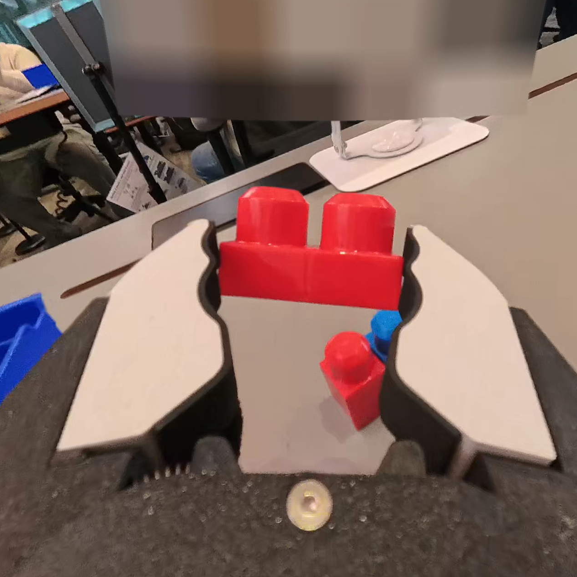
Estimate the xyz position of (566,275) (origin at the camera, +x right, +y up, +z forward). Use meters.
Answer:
(0.214, 0.013, 0.267)

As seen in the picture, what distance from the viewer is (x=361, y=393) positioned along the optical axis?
22.0cm

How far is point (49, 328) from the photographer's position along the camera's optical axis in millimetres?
279

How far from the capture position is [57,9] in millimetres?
884

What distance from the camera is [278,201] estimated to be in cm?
12.5

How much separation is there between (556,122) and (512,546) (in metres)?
0.56

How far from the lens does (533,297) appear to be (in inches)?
10.35

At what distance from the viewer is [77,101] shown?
1.05 metres

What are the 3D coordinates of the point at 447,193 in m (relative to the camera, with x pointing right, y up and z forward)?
(0.180, 0.110, 0.390)

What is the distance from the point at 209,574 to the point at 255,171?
1.989ft

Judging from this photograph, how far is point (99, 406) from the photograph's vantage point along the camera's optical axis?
0.07 metres

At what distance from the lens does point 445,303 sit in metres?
0.09

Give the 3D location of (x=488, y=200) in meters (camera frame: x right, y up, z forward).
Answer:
(0.209, 0.095, 0.360)

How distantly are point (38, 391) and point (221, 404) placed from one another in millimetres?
33

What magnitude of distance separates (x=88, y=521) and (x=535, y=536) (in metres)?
0.06

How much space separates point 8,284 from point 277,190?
0.58 metres

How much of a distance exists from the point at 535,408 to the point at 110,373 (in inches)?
3.12

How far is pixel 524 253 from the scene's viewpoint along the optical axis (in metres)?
0.29
